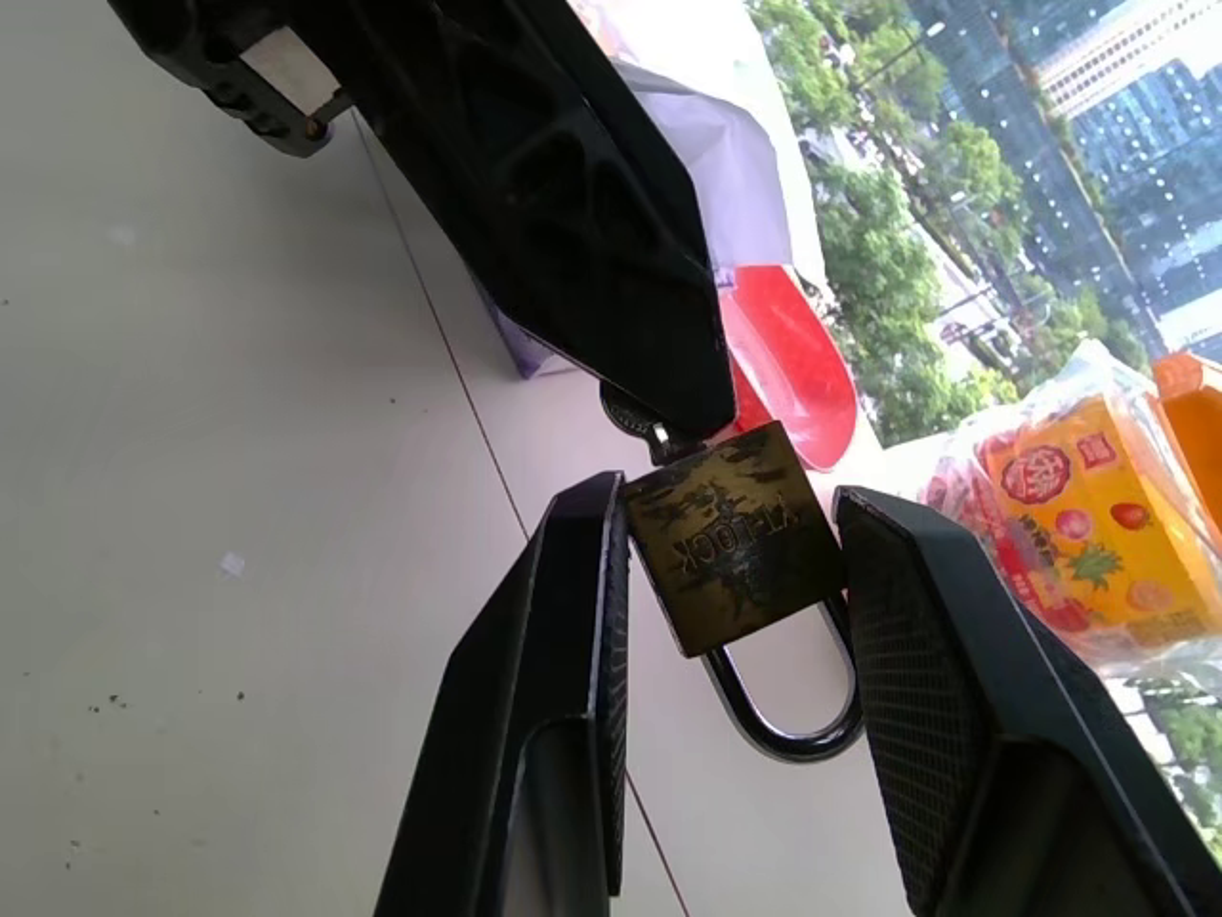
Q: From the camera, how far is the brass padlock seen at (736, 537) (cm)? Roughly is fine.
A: Its depth is about 10 centimetres.
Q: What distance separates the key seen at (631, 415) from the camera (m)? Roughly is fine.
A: Roughly 0.10 metres from the viewpoint.
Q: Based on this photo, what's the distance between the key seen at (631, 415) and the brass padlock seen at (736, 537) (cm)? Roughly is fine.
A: Around 2 centimetres.
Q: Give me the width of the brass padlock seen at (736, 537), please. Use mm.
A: 24 millimetres, roughly.
